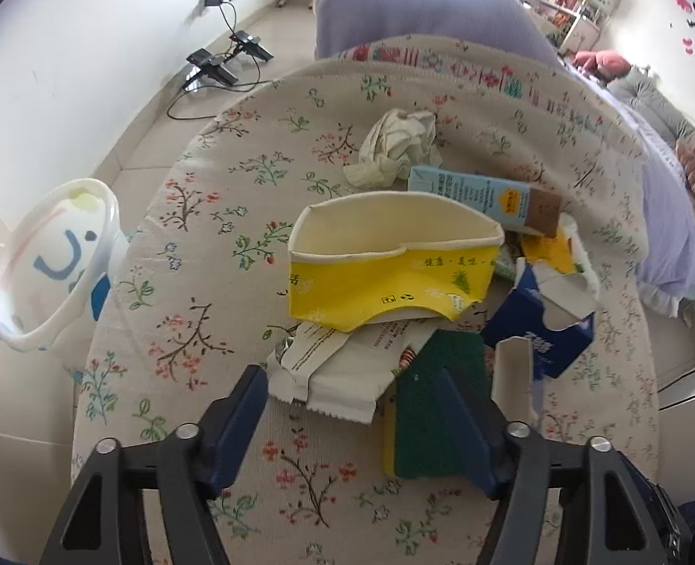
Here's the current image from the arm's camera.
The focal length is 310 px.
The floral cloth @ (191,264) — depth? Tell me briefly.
Maybe 0.194 m.
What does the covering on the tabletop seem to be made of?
Fabric
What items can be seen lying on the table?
Crumpled paper, cartons, a yellow paper container, wrappers, a sponge
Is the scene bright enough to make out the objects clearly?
Yes, the room is evenly lit and the objects are easy to make out, though the picture is slightly soft.
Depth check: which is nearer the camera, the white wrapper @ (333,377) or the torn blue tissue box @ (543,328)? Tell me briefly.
The white wrapper, I think.
